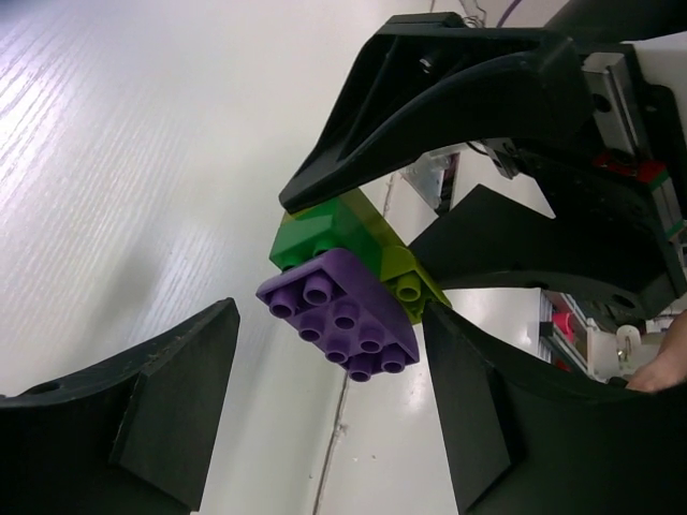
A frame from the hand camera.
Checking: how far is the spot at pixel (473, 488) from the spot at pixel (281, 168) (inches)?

Somewhere around 12.0 inches.

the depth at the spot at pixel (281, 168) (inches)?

Depth: 14.1 inches.

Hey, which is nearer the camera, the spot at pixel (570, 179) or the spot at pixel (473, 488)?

The spot at pixel (473, 488) is closer.

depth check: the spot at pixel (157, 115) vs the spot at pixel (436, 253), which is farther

the spot at pixel (157, 115)

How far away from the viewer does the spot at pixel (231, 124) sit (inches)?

The depth is 12.7 inches.

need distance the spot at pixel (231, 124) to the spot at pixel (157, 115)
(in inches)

approx 2.3 inches

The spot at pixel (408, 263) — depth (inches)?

Roughly 6.5 inches from the viewpoint.

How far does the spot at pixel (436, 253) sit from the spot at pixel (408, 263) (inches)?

About 1.7 inches.

